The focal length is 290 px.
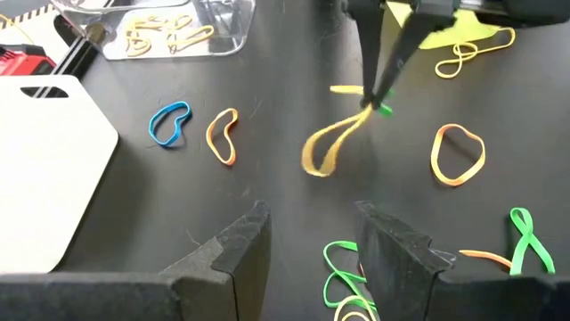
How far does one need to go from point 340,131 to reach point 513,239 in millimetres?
182

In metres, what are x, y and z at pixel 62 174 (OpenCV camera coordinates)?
(-0.213, 0.011, 0.271)

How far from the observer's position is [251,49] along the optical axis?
1.344ft

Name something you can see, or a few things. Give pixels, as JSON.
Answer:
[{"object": "orange band", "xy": [331, 142]}]

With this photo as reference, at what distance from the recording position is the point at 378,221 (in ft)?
0.283

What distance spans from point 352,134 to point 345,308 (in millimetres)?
172

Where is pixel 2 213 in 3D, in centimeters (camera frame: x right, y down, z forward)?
(-21.9, 3.9, 22.0)

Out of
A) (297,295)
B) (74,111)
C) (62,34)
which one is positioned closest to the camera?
(297,295)

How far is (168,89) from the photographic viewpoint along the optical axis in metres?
0.388

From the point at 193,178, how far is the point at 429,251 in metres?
0.276

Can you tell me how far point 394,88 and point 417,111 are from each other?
0.136 ft

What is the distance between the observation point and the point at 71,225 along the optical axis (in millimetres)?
285

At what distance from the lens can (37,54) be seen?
53.16 inches

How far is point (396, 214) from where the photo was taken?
26.3 centimetres

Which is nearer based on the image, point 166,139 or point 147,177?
point 147,177

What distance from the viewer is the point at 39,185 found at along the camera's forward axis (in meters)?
0.248

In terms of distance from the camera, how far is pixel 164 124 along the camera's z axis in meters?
0.355

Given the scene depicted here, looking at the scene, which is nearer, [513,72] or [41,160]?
[41,160]
